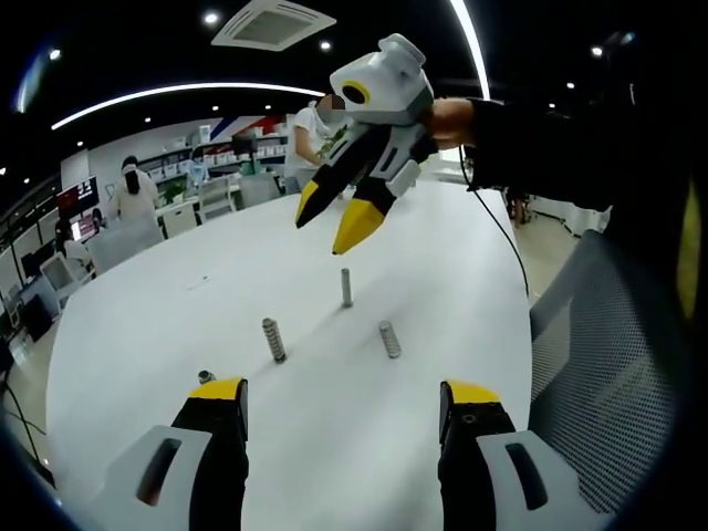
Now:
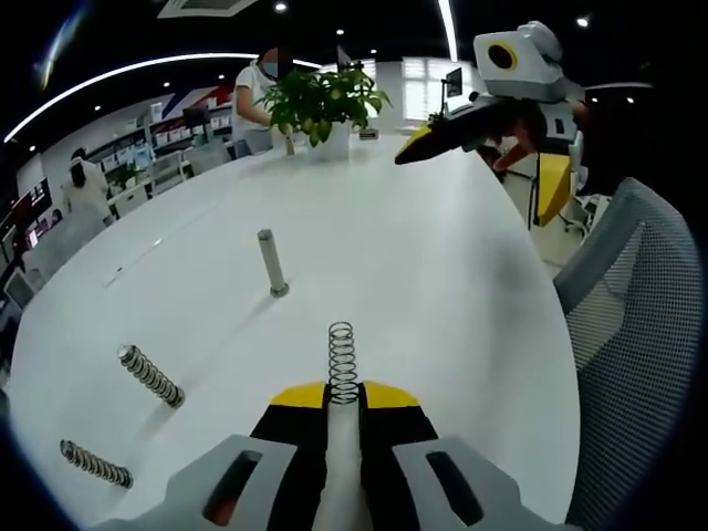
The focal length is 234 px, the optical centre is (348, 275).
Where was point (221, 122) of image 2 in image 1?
[266, 151]
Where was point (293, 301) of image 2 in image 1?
[356, 311]
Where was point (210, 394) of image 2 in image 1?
[306, 355]
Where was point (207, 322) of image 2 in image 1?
[300, 319]
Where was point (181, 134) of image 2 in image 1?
[228, 159]
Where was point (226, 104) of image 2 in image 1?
[271, 134]
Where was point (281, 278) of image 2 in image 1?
[350, 297]
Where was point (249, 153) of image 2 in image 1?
[298, 190]
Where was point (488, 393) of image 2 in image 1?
[463, 364]
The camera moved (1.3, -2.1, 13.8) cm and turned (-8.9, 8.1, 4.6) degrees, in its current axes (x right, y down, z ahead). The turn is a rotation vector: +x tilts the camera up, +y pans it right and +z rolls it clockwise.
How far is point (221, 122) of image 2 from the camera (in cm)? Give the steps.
In image 1: (266, 151)
Lens distortion: too large to triangulate
Estimated depth ≈ 399.5 cm
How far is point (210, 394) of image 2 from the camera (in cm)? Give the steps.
In image 1: (306, 355)
Lens distortion: too large to triangulate
Estimated depth ≈ 12.0 cm
